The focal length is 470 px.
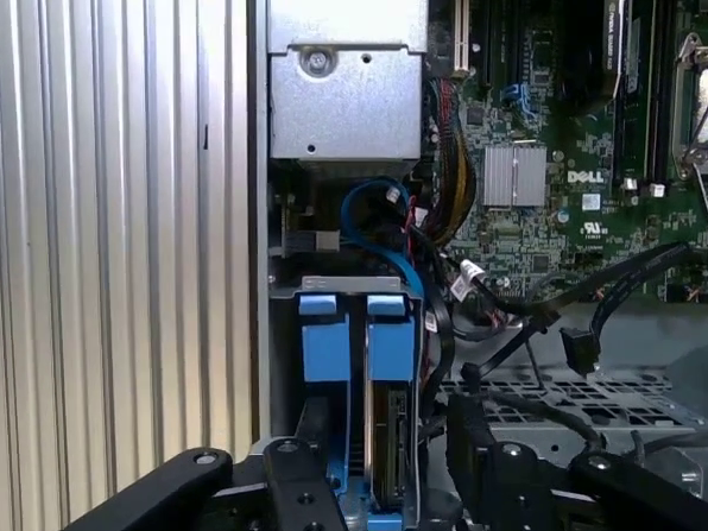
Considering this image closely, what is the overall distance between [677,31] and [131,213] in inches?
16.50

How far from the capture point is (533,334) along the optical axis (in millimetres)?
332

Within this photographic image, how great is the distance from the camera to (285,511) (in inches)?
3.28

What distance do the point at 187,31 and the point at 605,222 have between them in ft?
1.126

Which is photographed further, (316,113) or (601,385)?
(601,385)

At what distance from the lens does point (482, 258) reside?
0.347m

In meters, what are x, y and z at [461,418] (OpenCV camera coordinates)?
(0.030, 0.043, 0.133)

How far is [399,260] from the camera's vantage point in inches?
10.19

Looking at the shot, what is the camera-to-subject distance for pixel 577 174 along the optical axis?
0.341m

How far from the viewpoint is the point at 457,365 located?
14.20 inches

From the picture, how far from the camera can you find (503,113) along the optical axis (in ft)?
1.104

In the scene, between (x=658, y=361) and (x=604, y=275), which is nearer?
(x=604, y=275)

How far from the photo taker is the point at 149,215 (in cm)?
35.9

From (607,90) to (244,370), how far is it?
311 millimetres

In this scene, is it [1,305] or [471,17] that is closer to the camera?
[471,17]

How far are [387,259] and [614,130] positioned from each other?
0.682 feet

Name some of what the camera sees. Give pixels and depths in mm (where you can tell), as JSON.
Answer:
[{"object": "disk", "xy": [389, 453], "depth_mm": 222}, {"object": "blue cable", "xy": [402, 264]}, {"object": "black cable", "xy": [614, 273]}]

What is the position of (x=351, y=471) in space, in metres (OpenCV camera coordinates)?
(-0.002, 0.113, 0.256)
